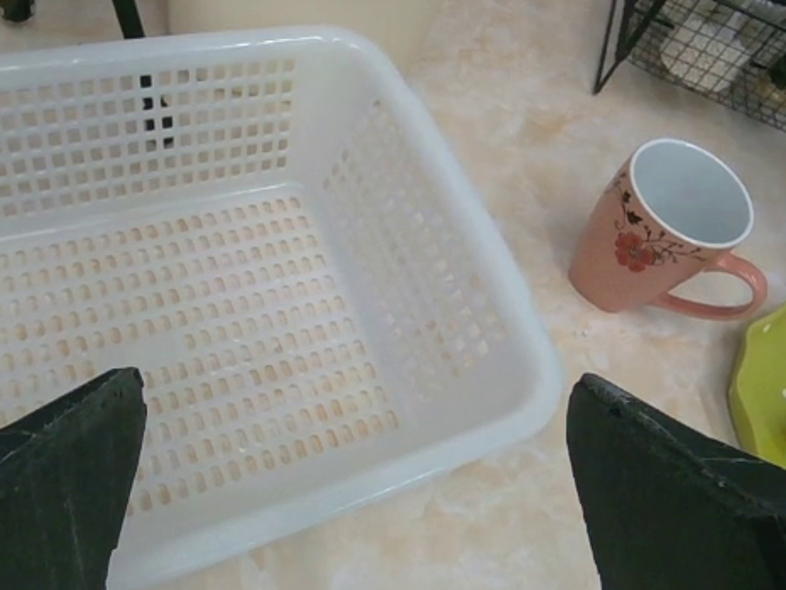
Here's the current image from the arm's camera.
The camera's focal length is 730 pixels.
**Suppose the image is mirrored across its horizontal midline. Is the pink mug then right or left of centre?**
Right

**Should a hand pushing the pink mug toward the gripper rest on its left side, camera's view?**
No

